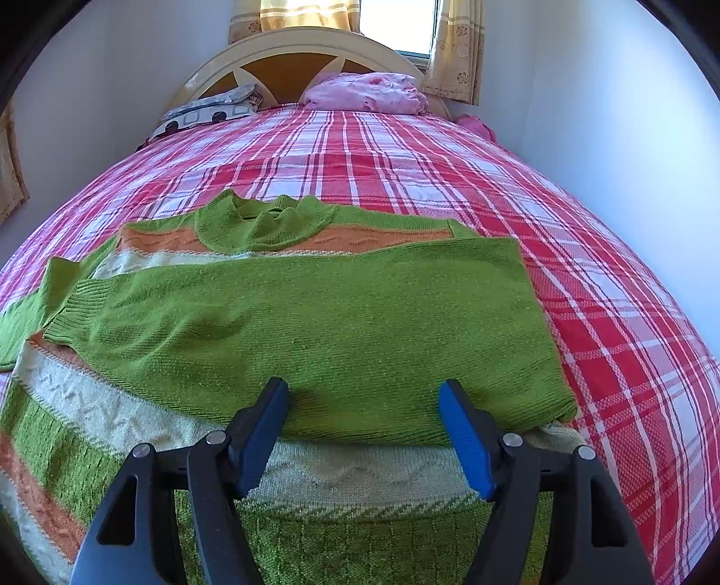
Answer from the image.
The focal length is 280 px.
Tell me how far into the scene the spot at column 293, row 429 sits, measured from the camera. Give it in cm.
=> Maybe 10 centimetres.
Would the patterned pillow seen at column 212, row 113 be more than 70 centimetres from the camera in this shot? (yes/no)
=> Yes.
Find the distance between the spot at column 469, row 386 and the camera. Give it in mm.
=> I'd say 115 millimetres.
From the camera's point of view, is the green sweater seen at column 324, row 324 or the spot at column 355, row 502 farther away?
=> Probably the green sweater seen at column 324, row 324.
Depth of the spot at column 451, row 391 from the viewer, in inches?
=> That's 4 inches.
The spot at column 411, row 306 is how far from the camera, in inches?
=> 6 inches, roughly.
